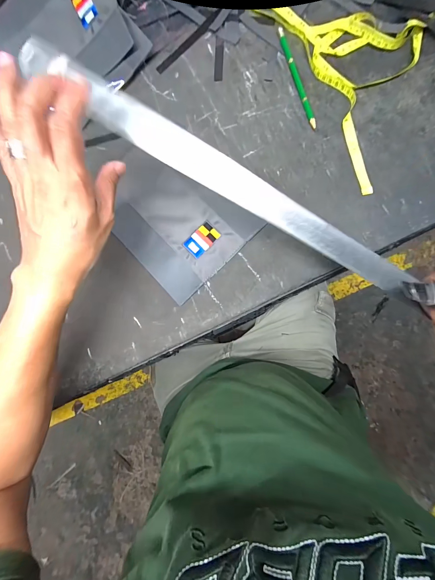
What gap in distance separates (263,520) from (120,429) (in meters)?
1.207

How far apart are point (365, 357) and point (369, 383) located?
0.121 metres

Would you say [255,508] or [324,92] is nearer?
[255,508]

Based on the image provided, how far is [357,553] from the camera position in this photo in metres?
0.181

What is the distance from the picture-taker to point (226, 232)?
1.181 ft

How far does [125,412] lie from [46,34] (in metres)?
1.290

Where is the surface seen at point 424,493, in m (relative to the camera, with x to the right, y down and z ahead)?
(0.853, 0.838, 1.061)

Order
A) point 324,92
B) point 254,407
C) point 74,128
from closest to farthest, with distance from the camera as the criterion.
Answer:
1. point 74,128
2. point 254,407
3. point 324,92

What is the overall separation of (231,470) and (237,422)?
0.178 ft

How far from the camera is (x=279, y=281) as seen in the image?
34.9 centimetres

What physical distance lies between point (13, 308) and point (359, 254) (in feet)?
1.202

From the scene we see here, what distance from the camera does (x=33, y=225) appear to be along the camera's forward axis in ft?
0.726

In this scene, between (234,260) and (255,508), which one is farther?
(234,260)

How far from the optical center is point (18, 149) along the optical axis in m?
0.206

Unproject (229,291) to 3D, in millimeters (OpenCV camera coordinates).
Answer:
(16, 2, 357)

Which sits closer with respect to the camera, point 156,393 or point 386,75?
point 386,75

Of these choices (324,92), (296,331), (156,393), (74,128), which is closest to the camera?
(74,128)

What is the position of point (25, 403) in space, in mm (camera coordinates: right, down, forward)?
(-188, 111, 252)

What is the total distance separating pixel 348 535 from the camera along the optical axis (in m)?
0.193

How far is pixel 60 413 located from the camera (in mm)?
1262

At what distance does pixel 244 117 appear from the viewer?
382 mm

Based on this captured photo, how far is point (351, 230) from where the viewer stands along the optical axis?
345mm

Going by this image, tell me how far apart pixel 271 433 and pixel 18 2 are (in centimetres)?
75.2
